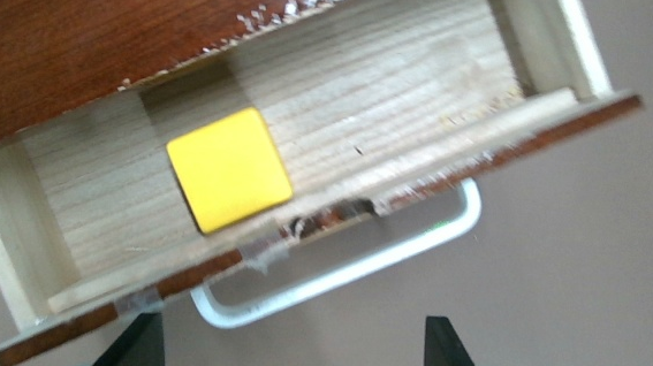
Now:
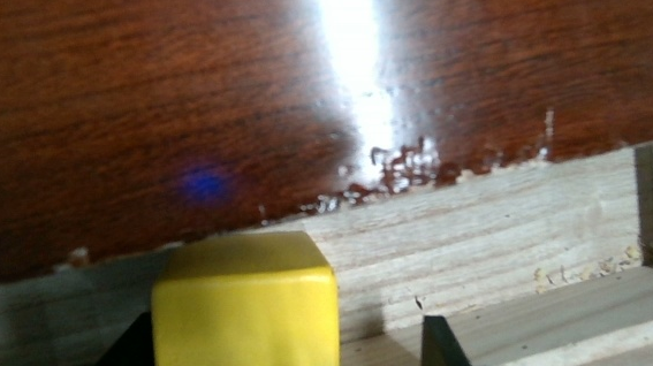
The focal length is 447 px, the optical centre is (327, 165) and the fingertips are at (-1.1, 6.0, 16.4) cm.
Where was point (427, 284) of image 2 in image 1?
[361, 137]
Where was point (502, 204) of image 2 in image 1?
[402, 74]
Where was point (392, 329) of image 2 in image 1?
[343, 171]
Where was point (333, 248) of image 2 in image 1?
[292, 123]
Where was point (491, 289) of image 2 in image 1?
[408, 134]
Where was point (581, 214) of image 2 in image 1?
[463, 71]
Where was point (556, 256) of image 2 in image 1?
[452, 103]
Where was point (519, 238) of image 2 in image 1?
[420, 95]
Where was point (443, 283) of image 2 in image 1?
[373, 134]
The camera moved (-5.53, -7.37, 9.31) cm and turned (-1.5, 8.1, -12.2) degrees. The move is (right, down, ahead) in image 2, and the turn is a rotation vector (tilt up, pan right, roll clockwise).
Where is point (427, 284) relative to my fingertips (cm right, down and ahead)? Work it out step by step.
Same point in image 1: (361, 137)
Lens distortion: small
Corrected for the turn = (361, 137) rotated by (1.5, -8.1, 12.2) degrees = (305, 126)
Shift in y = 126 - 284 = -158 px
Pixels from centre = 126 - 165 = -39 px
Depth = (focal length · move down - pixels from centre · move ahead) / shift = (447 · (-7.37) - (-39) · 9.31) / (-158) = (-3294.39 - (-363.09)) / (-158) = -2931.3 / (-158) = 18.6 cm
Right of the camera = (x - centre x) · depth / focal length = (427 - 327) · 18.6 / 447 = 4.2 cm
Down from the camera = (y - centre y) · depth / focal length = (284 - 165) · 18.6 / 447 = 5.0 cm
Offset = (right, down, depth) - fingertips = (4.2, 5.0, 18.6) - (-1.1, 6.0, 16.4) = (5.3, -1.0, 2.2) cm
Between the fingers? no
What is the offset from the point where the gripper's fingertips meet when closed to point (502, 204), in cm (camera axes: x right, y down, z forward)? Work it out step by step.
Same point in image 1: (402, 74)
Lens distortion: small
Corrected for the turn = (402, 74) rotated by (1.5, -8.1, 12.2) degrees = (357, 75)
Shift in x = 357 - 502 = -145 px
Pixels from centre = 357 - 327 = 30 px
Depth = (focal length · move right - pixels from centre · move ahead) / shift = (447 · (-5.53) - 30 · 9.31) / (-145) = (-2471.91 - 279.3) / (-145) = -2751.21 / (-145) = 19.0 cm
Right of the camera = (x - centre x) · depth / focal length = (502 - 327) · 19.0 / 447 = 7.4 cm
Down from the camera = (y - centre y) · depth / focal length = (204 - 165) · 19.0 / 447 = 1.7 cm
Offset = (right, down, depth) - fingertips = (7.4, 1.7, 19.0) - (-1.1, 6.0, 16.4) = (8.5, -4.3, 2.6) cm
Between the fingers? no
